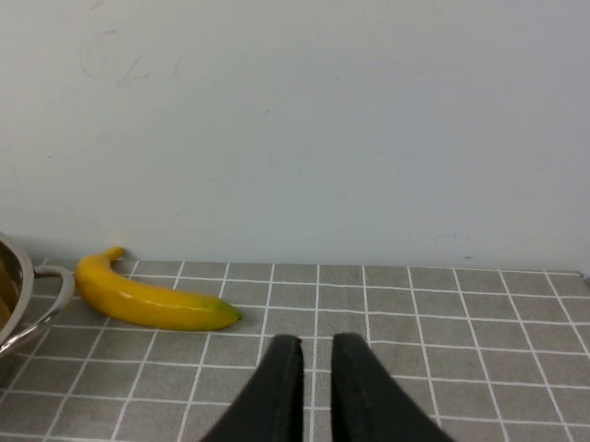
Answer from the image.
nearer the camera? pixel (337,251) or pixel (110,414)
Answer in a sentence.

The nearer one is pixel (110,414).

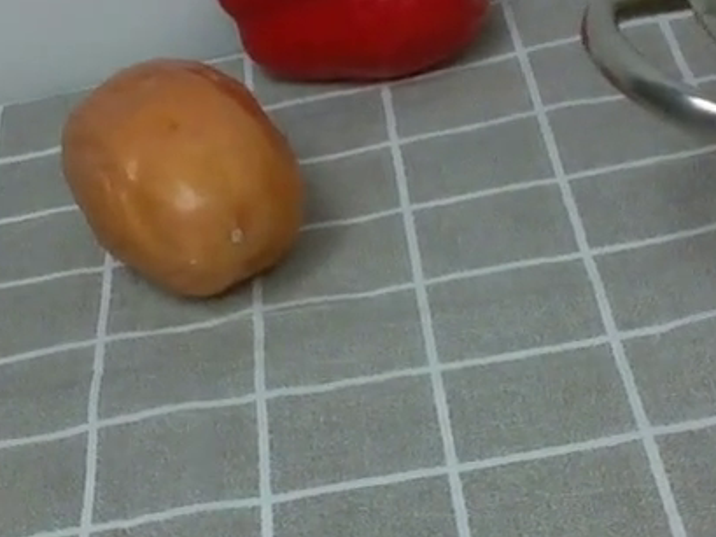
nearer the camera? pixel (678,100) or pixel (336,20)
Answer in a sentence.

The nearer one is pixel (678,100).

